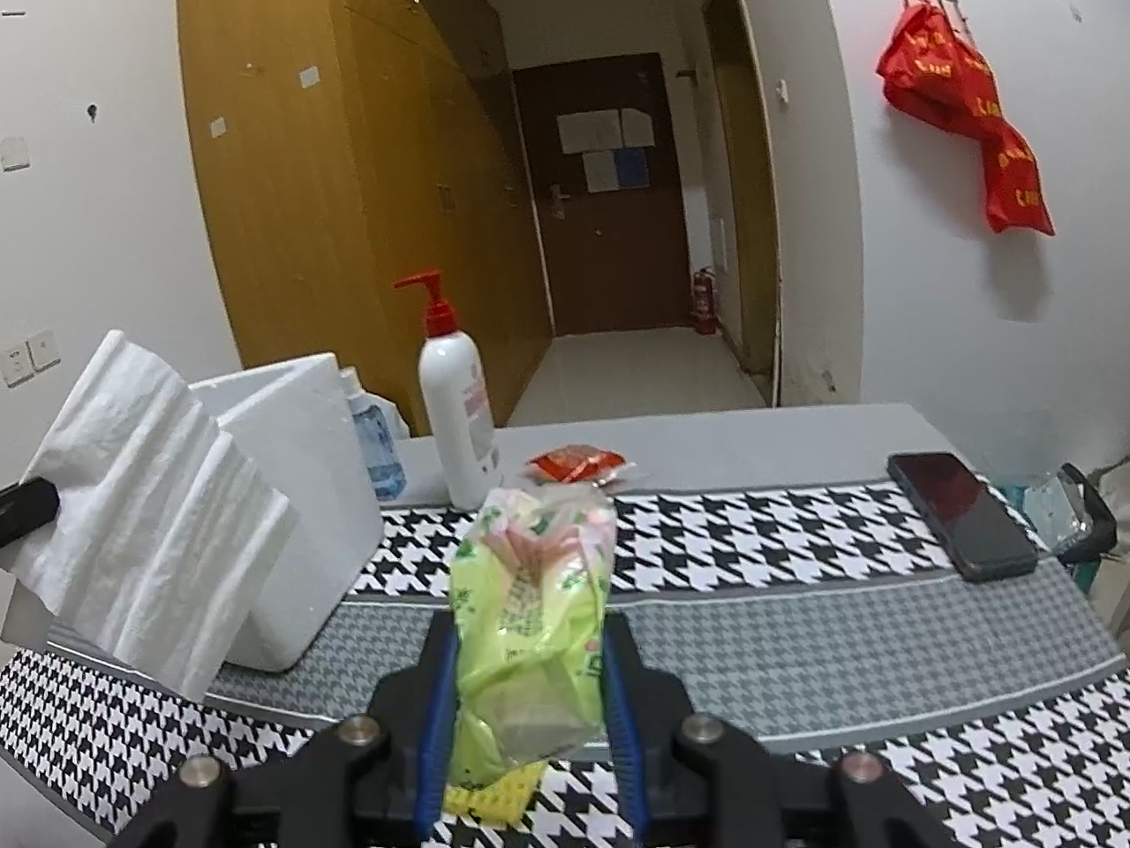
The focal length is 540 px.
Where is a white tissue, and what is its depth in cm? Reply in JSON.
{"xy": [166, 538], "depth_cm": 19.2}
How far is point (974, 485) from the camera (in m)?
0.336
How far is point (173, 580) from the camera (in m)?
0.193
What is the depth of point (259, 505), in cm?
24.6
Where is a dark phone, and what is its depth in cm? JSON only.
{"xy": [985, 541], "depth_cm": 28.1}
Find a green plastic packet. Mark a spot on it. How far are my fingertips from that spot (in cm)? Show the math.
Where the fingertips would meet: at (532, 636), depth: about 12.9 cm
Green plastic packet: at (529, 573), depth: about 12.5 cm
Forward = object depth - fingertip depth = 12.5 - 12.9 = -0.4 cm
Right of the fingertips: about -0.1 cm
Down from the fingertips: about -1.6 cm
Distance = sqrt(forward^2 + right^2 + down^2) = sqrt((-0.4)^2 + (-0.1)^2 + (-1.6)^2) = 1.7 cm
